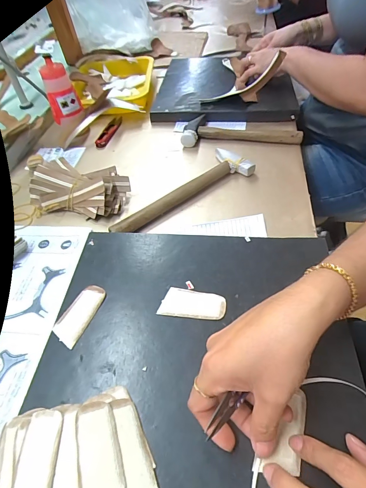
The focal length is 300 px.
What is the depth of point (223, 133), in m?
0.557
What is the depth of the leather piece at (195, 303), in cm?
32.0
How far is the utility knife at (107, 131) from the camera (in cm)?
62.1
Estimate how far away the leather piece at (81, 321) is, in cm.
32.3
